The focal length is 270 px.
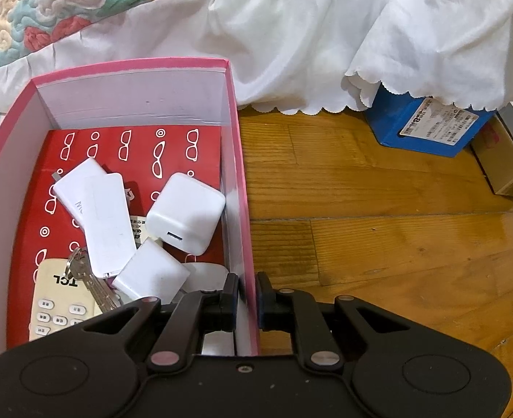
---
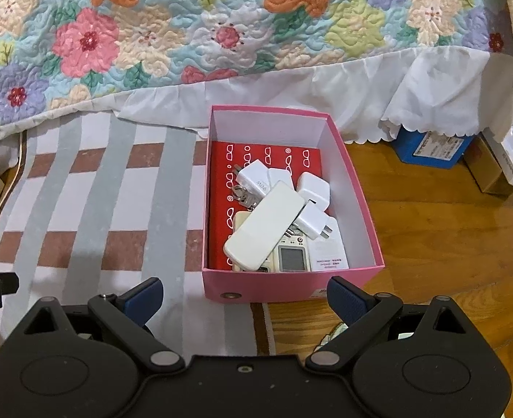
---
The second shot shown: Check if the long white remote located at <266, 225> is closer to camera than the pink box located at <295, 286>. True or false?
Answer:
False
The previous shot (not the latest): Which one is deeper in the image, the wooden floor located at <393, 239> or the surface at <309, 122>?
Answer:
The surface at <309, 122>
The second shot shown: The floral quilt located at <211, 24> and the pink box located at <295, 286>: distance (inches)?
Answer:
16 inches
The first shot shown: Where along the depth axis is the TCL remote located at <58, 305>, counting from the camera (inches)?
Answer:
6 inches
